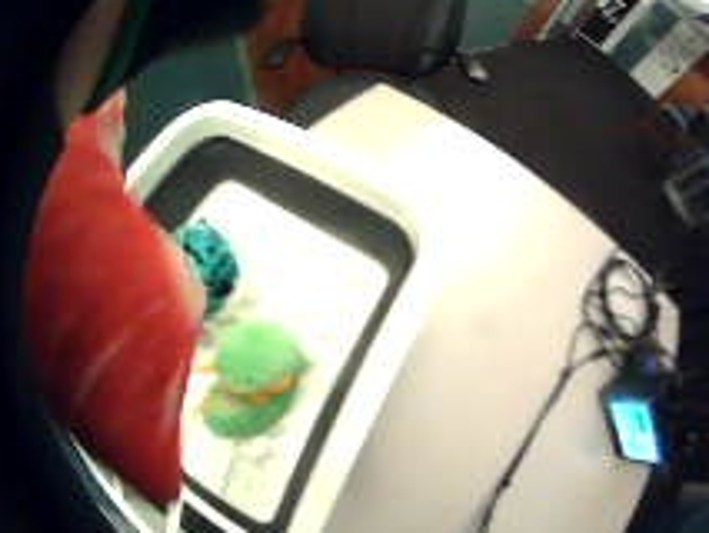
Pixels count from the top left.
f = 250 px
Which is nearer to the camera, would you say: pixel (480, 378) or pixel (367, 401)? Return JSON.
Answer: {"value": "pixel (367, 401)"}
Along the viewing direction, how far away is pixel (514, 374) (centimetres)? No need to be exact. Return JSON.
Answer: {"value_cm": 25}
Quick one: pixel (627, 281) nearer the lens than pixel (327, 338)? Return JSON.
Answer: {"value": false}
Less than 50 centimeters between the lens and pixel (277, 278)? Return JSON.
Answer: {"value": true}
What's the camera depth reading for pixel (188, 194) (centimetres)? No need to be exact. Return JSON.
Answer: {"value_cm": 28}
